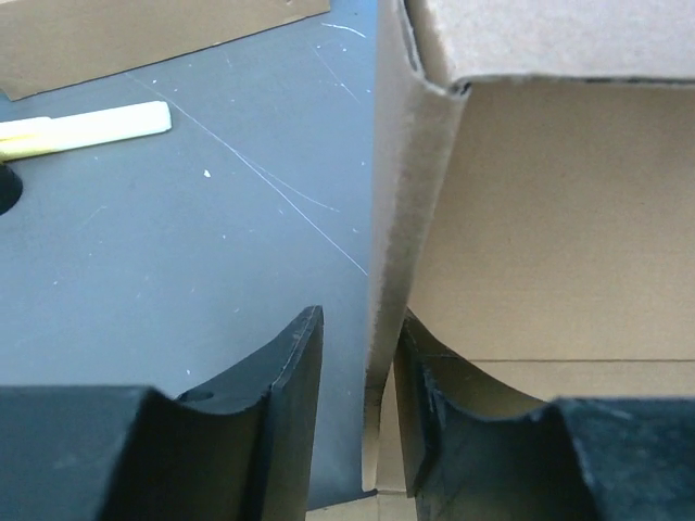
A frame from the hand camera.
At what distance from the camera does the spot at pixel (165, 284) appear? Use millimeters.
235 mm
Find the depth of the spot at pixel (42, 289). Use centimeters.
23.4 cm
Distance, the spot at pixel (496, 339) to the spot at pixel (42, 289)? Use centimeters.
24.4 cm
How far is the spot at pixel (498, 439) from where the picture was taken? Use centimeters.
4.7 cm
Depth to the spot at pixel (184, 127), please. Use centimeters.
29.5 cm
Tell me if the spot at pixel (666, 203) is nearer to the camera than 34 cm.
Yes
